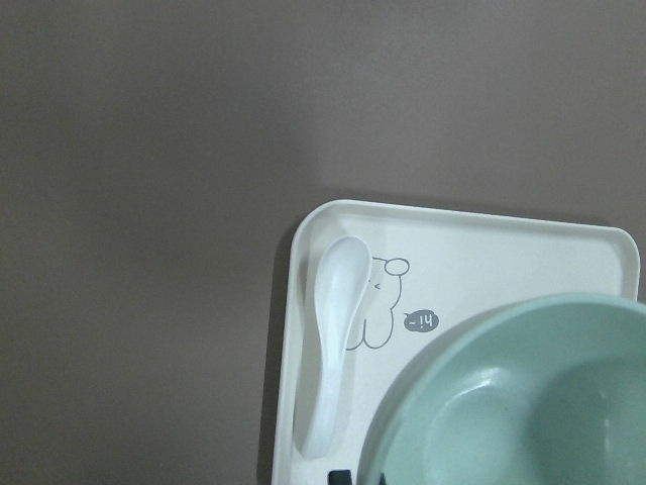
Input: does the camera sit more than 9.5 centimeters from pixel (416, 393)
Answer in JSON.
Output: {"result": true}
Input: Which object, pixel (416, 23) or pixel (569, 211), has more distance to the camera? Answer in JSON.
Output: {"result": "pixel (569, 211)"}
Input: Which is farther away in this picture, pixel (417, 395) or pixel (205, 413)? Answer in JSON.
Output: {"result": "pixel (205, 413)"}
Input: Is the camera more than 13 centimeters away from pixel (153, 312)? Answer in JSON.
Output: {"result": true}
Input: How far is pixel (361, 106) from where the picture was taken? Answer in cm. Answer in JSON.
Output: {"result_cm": 30.7}
